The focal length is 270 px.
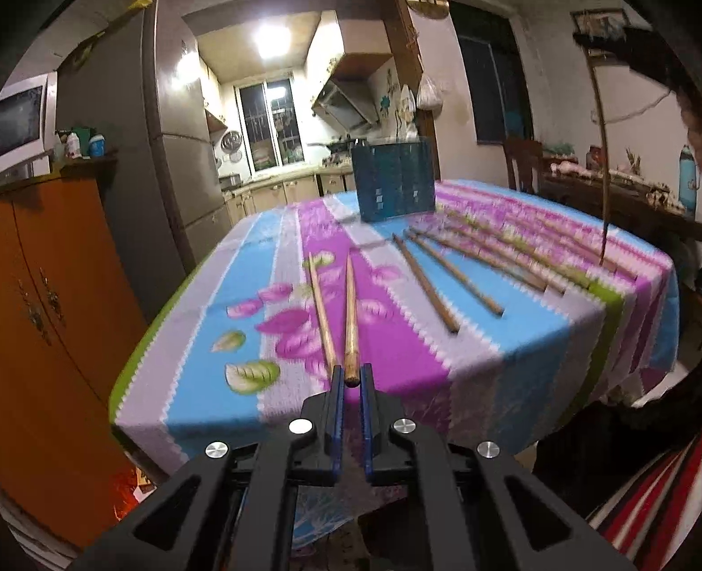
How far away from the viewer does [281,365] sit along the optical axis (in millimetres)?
186

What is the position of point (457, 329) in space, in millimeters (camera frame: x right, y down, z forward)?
(78, 32, 188)

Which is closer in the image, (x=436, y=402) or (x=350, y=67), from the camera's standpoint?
(x=436, y=402)

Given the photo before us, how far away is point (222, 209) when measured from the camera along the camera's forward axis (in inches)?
48.76

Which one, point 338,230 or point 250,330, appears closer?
point 250,330

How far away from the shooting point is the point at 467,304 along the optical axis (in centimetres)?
21.7

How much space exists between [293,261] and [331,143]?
2.412 meters

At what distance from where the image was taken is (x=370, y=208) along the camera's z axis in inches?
18.42

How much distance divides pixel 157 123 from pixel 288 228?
68.7 centimetres

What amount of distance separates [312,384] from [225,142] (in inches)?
148.22

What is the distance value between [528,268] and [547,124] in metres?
2.539

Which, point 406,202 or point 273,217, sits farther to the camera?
point 273,217

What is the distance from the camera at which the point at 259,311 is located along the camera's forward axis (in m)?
0.261

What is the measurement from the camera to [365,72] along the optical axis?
74.86 inches

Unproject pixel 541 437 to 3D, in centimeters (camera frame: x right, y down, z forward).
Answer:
(20.4, 15.8, 20.6)

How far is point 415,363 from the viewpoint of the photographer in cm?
16.8

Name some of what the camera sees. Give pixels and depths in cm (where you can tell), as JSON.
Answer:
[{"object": "striped floral cloth", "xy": [396, 353], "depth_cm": 18.1}, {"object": "blue perforated utensil holder", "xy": [393, 179], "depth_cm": 44.7}, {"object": "wooden chopstick", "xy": [349, 318]}]

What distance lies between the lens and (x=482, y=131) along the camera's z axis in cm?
164.5
